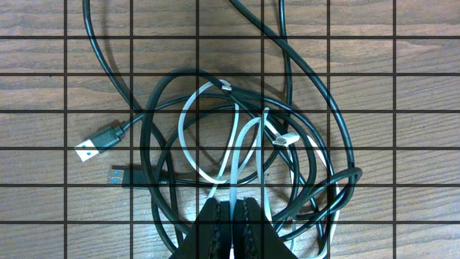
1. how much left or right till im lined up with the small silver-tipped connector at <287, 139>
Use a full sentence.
I need to move sideways to line up with the small silver-tipped connector at <287, 139>, and the move is 4.2 cm to the right.
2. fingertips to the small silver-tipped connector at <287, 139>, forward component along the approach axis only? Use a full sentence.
Measured along the approach axis, the fingertips are short of the small silver-tipped connector at <287, 139> by 8.2 cm.
